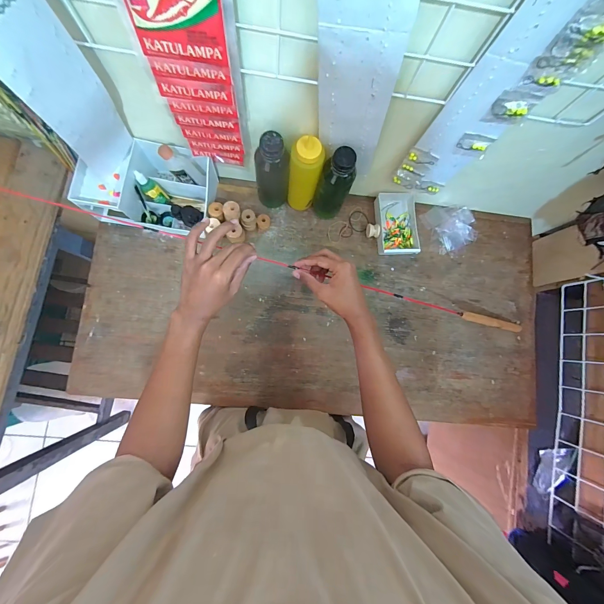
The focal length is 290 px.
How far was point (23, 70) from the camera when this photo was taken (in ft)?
1.05

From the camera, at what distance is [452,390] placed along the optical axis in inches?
25.74

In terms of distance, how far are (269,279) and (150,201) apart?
0.29 m

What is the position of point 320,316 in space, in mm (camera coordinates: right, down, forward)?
(40, 32, 649)

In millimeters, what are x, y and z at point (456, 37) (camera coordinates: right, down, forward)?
(176, -300, 335)

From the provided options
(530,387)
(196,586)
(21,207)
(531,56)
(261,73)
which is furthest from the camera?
(530,387)

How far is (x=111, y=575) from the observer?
19.3cm

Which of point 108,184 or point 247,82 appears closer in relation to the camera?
point 247,82

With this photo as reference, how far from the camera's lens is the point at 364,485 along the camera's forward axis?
0.989 ft

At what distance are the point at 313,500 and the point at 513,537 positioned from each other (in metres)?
0.62

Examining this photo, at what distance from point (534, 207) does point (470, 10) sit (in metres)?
0.51

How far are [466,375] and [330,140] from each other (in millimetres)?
567

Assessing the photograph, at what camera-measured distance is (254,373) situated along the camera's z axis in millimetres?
614

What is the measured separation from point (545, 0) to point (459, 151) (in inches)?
7.98

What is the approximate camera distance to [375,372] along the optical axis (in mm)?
425

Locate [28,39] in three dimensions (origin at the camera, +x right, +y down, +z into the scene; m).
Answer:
(-0.285, -0.274, 0.308)

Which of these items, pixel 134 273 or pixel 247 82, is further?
pixel 134 273

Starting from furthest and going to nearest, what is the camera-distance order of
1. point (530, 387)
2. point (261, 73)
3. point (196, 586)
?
point (530, 387), point (261, 73), point (196, 586)

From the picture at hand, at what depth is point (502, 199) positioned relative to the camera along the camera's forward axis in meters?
0.66

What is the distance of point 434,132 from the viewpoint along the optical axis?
456 millimetres

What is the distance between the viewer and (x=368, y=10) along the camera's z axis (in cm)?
29.7

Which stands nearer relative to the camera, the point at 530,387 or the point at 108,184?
the point at 108,184

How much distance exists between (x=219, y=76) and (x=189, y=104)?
0.256 ft
